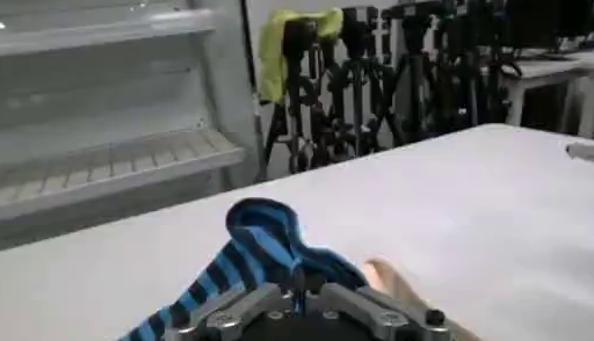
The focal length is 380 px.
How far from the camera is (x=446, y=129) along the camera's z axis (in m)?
1.458

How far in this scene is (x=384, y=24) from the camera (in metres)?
1.591

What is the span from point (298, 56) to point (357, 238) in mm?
883

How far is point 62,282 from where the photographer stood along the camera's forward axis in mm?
428

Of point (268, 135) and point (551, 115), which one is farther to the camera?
point (551, 115)

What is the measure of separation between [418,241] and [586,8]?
71.02 inches

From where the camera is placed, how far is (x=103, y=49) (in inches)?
46.59

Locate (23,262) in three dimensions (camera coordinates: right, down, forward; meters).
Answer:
(-0.363, 0.122, 0.479)

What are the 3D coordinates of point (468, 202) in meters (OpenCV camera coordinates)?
(0.230, 0.044, 0.529)

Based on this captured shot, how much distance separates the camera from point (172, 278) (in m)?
0.418

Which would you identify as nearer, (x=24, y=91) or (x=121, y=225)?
(x=121, y=225)

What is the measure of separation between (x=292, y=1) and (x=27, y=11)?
98.1cm

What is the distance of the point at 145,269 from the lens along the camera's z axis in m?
0.440

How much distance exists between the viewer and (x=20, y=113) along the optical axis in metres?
1.123

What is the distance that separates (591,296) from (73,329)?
47.2 centimetres

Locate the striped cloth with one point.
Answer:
(266, 238)

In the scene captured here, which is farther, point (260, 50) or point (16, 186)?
point (260, 50)

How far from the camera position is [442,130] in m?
1.454
